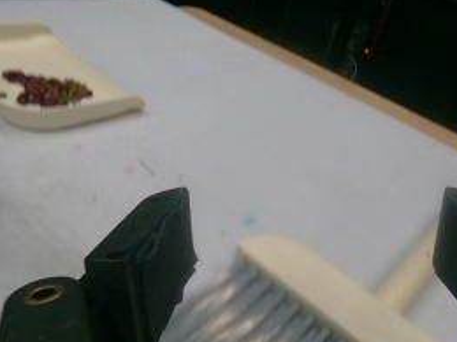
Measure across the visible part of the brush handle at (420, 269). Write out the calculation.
Actual size ≈ 2.0 cm
Opposite edges: (405, 257), (431, 278)
Size in the image = sqrt((431 - 405)^2 + (278 - 257)^2) = 33 px
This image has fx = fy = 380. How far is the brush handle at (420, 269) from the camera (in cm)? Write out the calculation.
Distance = focal length * actual size / size in the image = 380 * 2.0 / 33 = 23.0 cm
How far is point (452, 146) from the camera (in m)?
0.467
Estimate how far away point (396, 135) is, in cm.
41.9
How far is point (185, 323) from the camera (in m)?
0.178
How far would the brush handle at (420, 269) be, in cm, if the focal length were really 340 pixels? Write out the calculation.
Distance = focal length * actual size / size in the image = 340 * 2.0 / 33 = 20.6 cm
